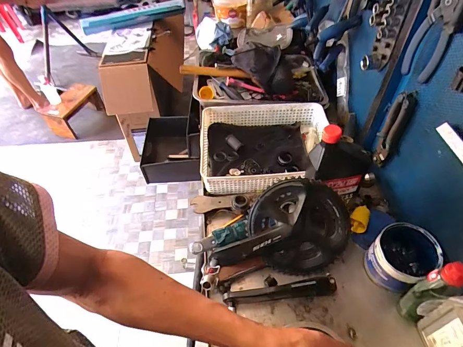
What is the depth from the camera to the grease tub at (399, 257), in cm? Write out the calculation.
Opposite edges: (369, 278), (433, 235)
Physical size parallel to the image plane ~ 14.4 cm
Apparent size = sqrt((433 - 369)**2 + (278 - 235)**2) = 77 px
Focal length ~ 290 px
Distance from the camera = focal length * physical size / apparent size = 290 * 14.4 / 77 = 54.2 cm
